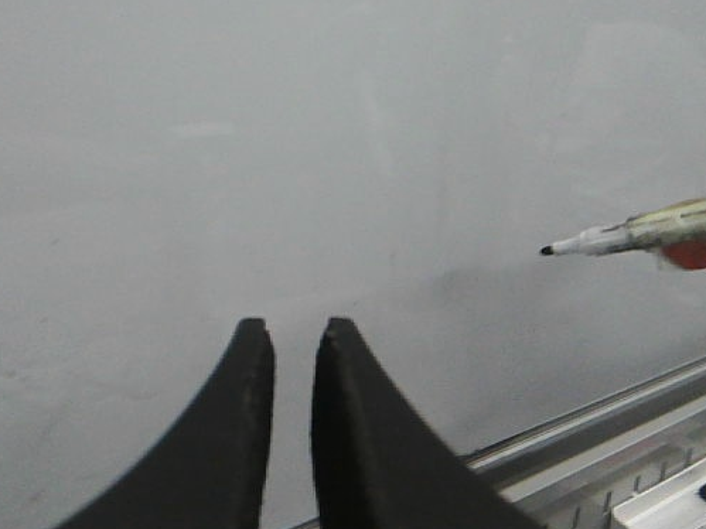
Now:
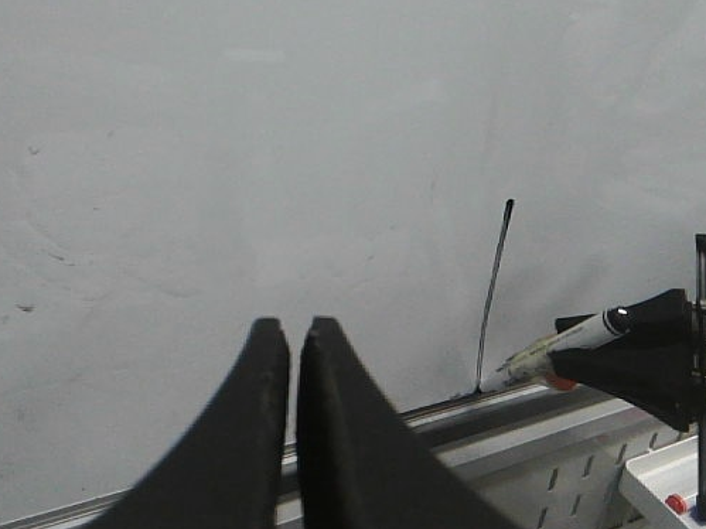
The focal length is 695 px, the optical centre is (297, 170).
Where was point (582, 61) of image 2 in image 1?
[522, 117]
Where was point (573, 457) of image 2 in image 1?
[561, 510]
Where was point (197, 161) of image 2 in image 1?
[150, 256]
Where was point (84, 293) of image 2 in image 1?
[40, 406]
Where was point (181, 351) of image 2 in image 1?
hidden
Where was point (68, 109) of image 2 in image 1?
[11, 217]
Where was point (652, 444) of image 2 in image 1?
[637, 487]
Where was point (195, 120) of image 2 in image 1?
[146, 214]
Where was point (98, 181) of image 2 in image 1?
[47, 288]
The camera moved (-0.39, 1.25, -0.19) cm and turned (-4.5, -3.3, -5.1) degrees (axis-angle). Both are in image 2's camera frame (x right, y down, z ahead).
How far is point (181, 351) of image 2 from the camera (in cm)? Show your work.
In image 1: hidden, so can't triangulate
Estimated depth ≈ 36.0 cm
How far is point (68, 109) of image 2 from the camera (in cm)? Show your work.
In image 1: (11, 217)
Lens distortion: small
With the camera's turn undone = (11, 217) rotated by (4.5, 3.3, 5.1) degrees = (56, 139)
Parallax in y = 139 − 109 = 30 px
Pixels from centre = 139 − 170 = -31 px
Depth = (focal length × move down − pixels from centre × move ahead) / parallax = (695 × 1.25 − (-31) × (-0.19)) / 30 = (868.75 − 5.89) / 30 = 862.86 / 30 = 28.8 cm
